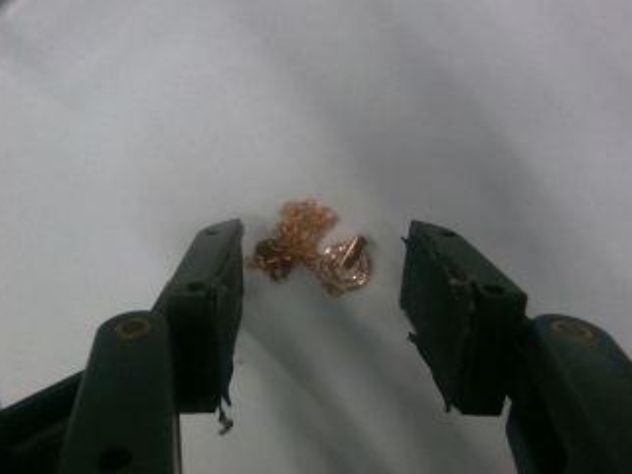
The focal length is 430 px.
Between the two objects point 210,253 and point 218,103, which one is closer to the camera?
point 210,253

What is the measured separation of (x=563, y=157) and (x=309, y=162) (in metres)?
0.066

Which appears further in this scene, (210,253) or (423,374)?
(423,374)

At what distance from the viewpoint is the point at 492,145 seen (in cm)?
11.5

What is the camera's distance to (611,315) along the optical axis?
0.389 feet

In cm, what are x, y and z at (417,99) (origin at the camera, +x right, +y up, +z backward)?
(2.6, 3.6, -11.4)

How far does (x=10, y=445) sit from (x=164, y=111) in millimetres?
83

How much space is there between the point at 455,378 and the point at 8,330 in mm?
112

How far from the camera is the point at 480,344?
0.070 meters

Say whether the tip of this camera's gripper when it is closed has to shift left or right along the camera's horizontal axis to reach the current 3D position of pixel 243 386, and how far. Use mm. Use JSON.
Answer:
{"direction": "left", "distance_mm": 19}

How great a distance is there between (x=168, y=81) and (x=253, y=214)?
41 millimetres

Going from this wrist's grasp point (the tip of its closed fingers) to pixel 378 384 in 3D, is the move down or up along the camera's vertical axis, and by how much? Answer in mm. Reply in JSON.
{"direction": "down", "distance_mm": 33}

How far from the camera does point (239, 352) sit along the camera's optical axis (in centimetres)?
11.3

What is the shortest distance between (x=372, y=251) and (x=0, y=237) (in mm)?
100

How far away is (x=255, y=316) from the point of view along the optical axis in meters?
0.113

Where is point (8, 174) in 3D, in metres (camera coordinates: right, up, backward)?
(-0.082, 0.017, -0.108)

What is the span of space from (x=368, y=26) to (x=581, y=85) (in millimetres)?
57

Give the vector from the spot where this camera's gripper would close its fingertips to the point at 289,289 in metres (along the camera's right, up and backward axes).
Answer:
(-0.007, -0.007, 0.000)

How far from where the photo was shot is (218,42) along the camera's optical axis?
0.110m

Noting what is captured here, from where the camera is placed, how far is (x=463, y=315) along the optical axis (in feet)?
0.234

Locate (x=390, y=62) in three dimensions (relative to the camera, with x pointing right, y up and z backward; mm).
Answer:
(19, 45, -113)

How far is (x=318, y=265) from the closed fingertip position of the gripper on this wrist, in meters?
0.001

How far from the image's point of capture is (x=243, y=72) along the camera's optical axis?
11.1 cm

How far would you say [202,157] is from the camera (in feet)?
0.364

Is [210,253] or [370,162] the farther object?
[370,162]
